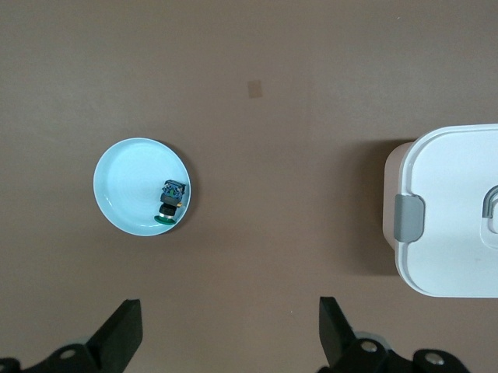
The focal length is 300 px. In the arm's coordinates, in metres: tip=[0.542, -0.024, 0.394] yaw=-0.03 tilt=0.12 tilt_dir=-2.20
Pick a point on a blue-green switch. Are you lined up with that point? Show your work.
Blue-green switch: at (170, 202)
Where the gripper would land: (260, 182)
Offset right in the picture ~ -0.163 m
Offset up in the picture ~ -0.030 m
Picture right, in the arm's axes = (cos(yaw), sin(yaw)) = (cos(-0.03), sin(-0.03)) = (1.000, -0.030)
Picture up, in the arm's axes = (-sin(yaw), cos(yaw)) = (0.030, 1.000)
Move = offset right * picture right + offset up * picture up = -0.163 * (1.000, -0.030) + (-0.030) * (0.030, 1.000) = (-0.164, -0.025) m
Target = tip + move = (0.542, -0.024) + (-0.164, -0.025) = (0.378, -0.049) m
Length of the move = sqrt((-0.164)**2 + (-0.025)**2) = 0.166 m
Lined up (within 0.02 m)? 0.166 >= 0.02, so no
